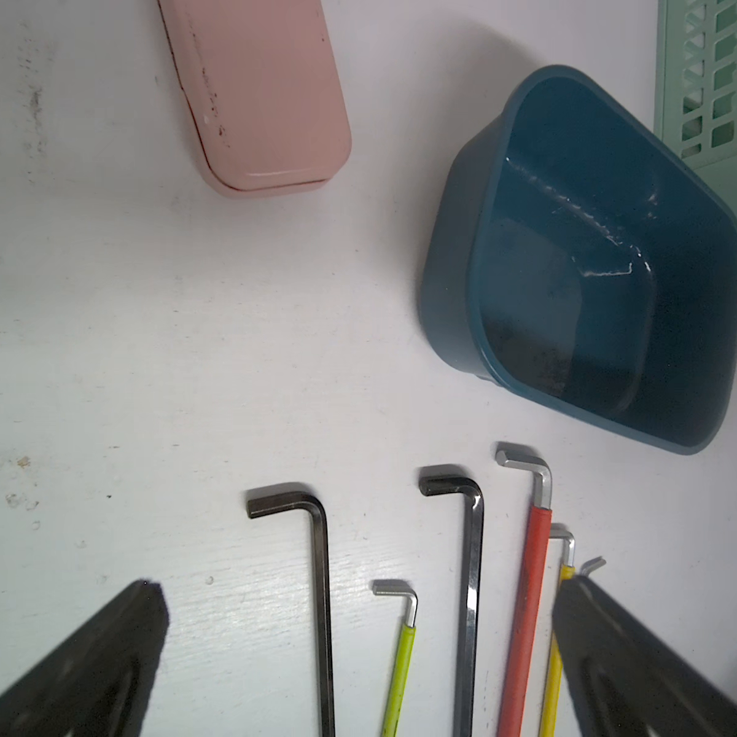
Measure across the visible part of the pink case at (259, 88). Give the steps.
Actual span ≈ 7.1 cm
Endpoints: (188, 105), (336, 70)
Span in pixels = √((336 - 188)² + (105 - 70)²) = 152 px
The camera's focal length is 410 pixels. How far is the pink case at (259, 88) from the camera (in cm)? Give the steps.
Distance from the camera = focal length · actual span / span in pixels = 410 · 7.1 / 152 = 19.2 cm
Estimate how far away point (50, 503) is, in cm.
18.0
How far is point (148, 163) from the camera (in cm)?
19.1
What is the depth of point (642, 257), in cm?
33.4
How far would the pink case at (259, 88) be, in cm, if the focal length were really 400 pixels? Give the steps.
Distance from the camera = focal length · actual span / span in pixels = 400 · 7.1 / 152 = 18.7 cm
